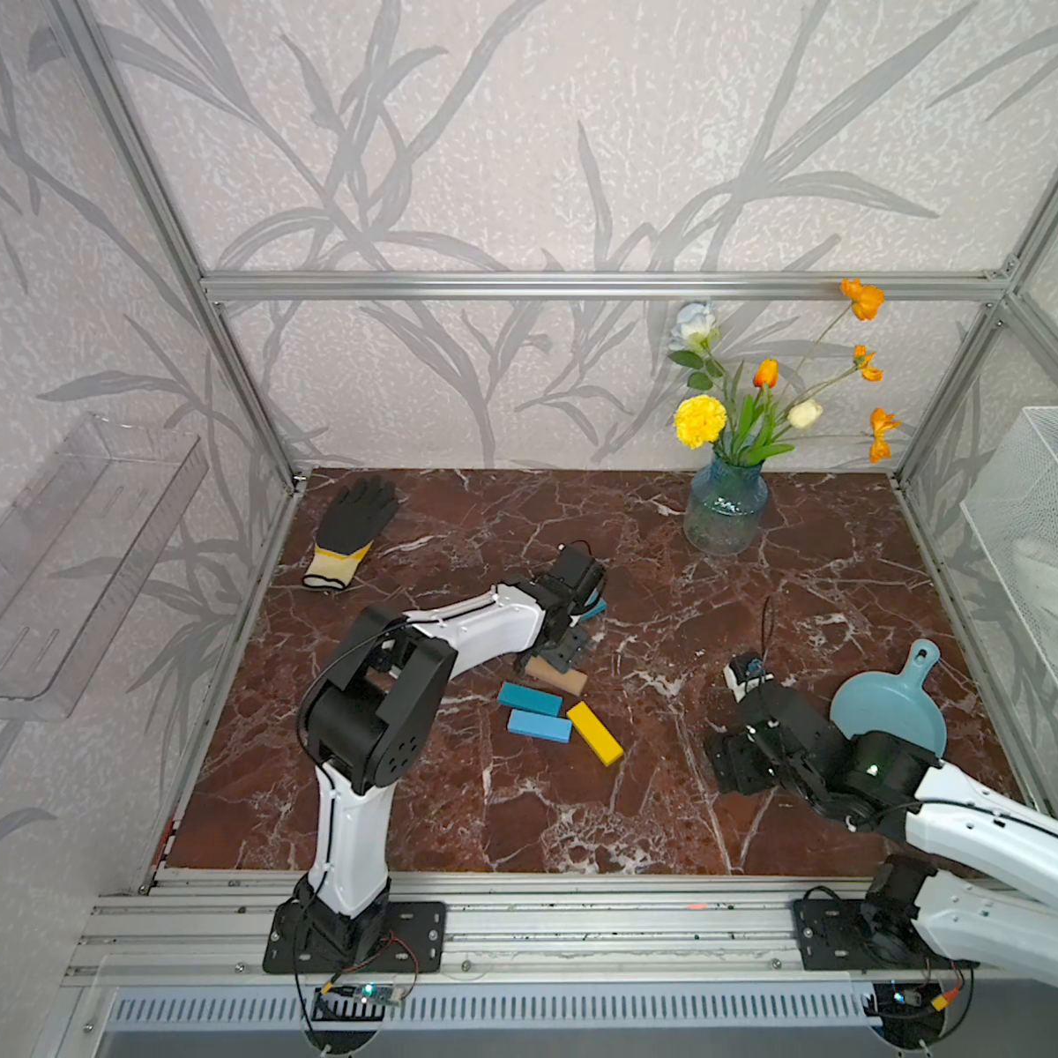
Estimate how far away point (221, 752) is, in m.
0.90
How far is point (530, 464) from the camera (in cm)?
125.9
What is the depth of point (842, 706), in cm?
92.8
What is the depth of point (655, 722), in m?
0.93
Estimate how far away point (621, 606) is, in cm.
105.1
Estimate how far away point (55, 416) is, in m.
0.72
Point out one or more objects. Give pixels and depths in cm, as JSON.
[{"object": "blue glass vase", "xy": [724, 510], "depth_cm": 102.7}, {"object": "white cloth in basket", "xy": [1057, 586], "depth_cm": 77.2}, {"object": "black yellow work glove", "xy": [357, 515], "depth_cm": 115.8}]
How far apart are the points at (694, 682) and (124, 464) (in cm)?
82.1
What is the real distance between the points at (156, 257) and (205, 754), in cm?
68.8
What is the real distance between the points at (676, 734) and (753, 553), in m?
0.36
